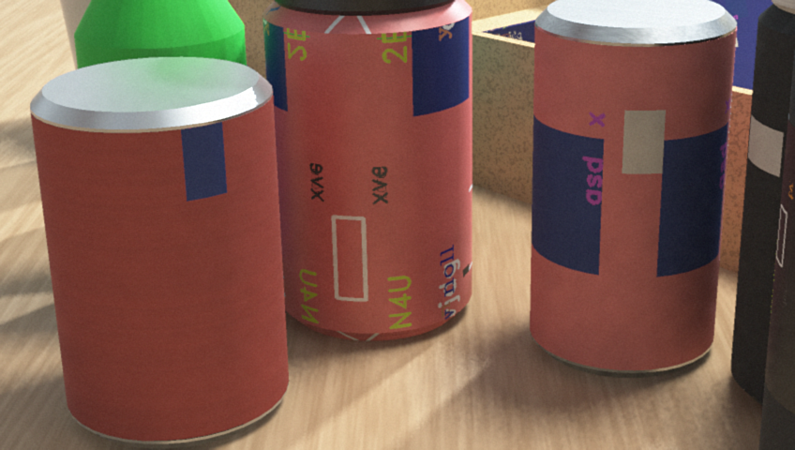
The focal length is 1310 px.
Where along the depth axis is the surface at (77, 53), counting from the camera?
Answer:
18.9 inches
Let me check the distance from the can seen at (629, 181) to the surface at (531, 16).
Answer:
23.2 inches
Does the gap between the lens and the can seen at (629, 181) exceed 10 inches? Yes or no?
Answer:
yes
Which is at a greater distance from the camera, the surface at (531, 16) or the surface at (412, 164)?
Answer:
the surface at (531, 16)
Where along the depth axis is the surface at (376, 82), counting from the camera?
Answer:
17.3 inches
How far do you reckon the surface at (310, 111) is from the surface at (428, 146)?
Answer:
1.7 inches
